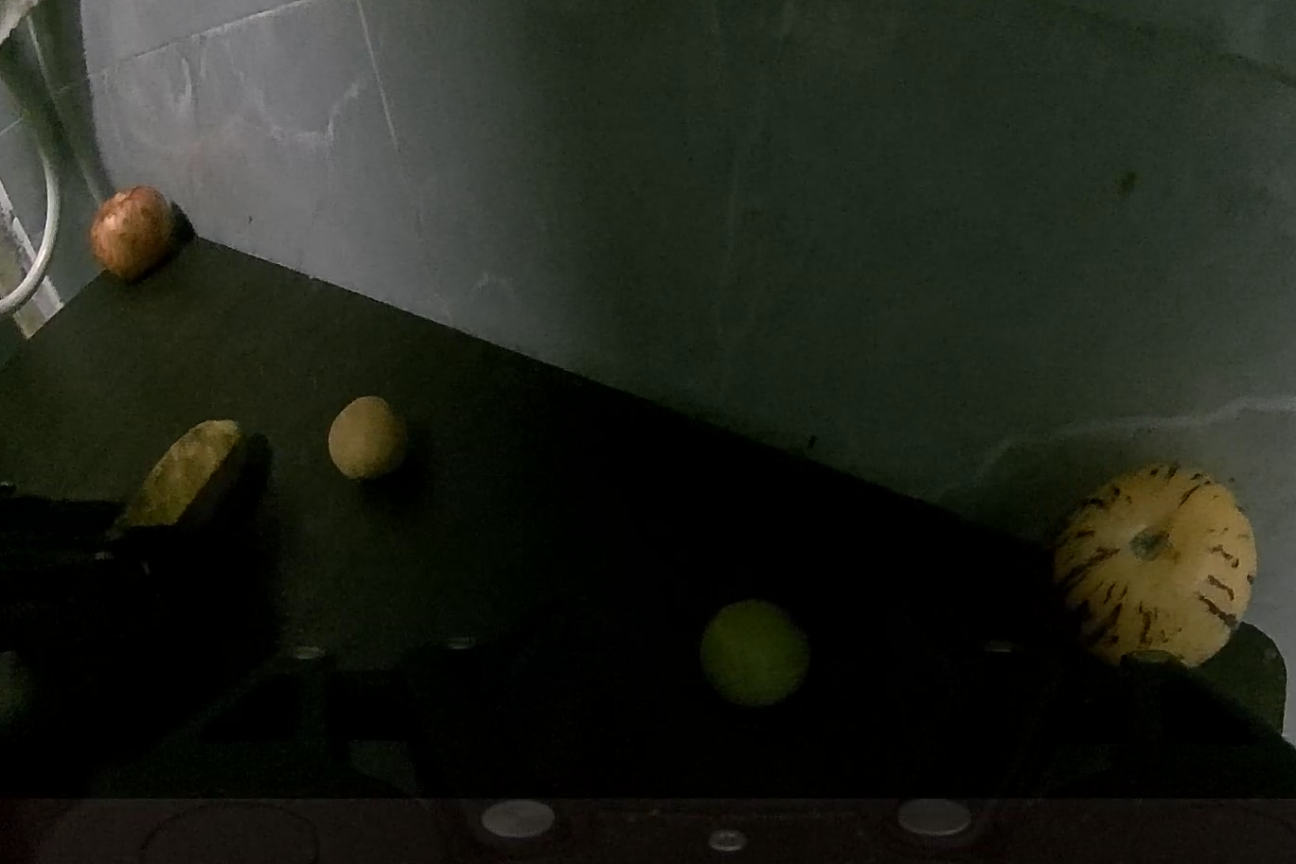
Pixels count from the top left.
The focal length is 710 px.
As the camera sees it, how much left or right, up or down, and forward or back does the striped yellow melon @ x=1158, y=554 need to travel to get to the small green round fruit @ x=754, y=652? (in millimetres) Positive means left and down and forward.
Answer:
[92, 22, 16]
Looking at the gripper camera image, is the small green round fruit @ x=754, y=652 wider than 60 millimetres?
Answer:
no
